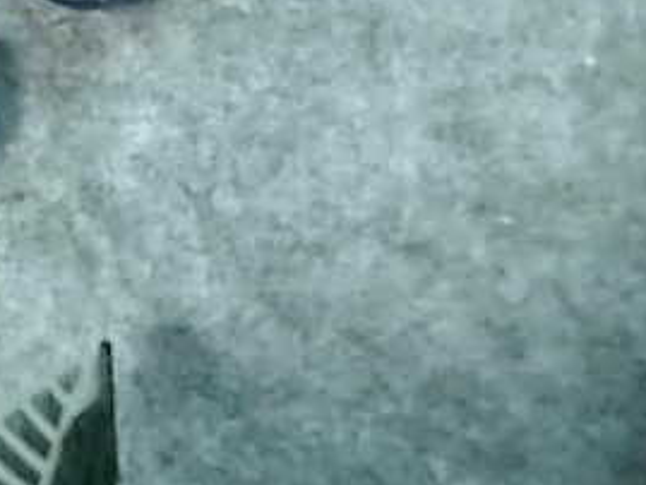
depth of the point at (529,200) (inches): 5
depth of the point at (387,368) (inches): 5
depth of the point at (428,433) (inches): 5
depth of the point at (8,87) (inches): 5
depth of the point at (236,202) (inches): 5
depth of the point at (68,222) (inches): 5
